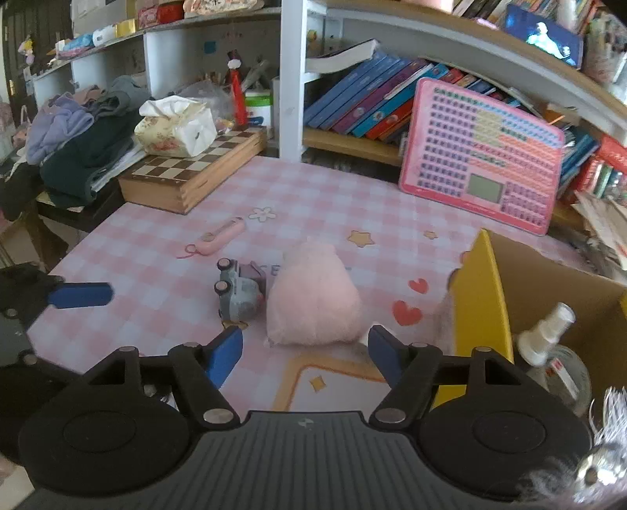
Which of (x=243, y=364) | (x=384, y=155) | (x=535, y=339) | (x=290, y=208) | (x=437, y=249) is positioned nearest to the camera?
(x=535, y=339)

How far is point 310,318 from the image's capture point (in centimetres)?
21.9

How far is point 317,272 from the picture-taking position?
233 mm

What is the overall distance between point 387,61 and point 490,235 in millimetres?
421

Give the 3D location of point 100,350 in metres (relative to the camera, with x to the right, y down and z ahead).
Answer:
(-0.207, 0.090, 0.236)

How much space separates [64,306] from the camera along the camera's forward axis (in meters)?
0.148

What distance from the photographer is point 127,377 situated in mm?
65

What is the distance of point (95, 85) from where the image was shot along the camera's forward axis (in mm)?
543

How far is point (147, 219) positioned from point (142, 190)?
0.165 ft

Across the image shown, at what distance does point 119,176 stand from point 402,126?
0.539 m

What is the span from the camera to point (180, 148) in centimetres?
41.6

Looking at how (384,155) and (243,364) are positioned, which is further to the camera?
(384,155)

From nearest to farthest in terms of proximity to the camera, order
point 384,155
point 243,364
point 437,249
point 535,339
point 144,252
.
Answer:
point 535,339, point 243,364, point 144,252, point 437,249, point 384,155

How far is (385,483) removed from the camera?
0.036 meters

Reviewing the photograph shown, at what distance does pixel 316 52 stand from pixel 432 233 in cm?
48.9

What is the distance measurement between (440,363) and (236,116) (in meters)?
0.589

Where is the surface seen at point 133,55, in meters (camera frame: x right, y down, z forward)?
(-0.631, -0.762, 0.739)

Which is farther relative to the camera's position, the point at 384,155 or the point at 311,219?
the point at 384,155

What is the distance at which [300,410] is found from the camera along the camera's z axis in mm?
217

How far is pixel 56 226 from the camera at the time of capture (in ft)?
1.669

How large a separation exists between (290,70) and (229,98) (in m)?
0.168

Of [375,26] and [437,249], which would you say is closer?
[437,249]

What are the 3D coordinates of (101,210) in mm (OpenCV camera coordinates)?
(-336, -84, 398)
